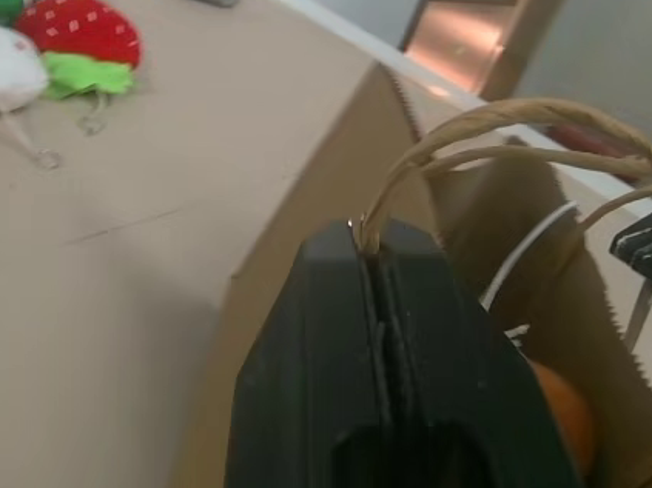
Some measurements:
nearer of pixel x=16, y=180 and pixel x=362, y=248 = pixel x=362, y=248
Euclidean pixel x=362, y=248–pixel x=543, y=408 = 1.2 in
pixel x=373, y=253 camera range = 3.2 in
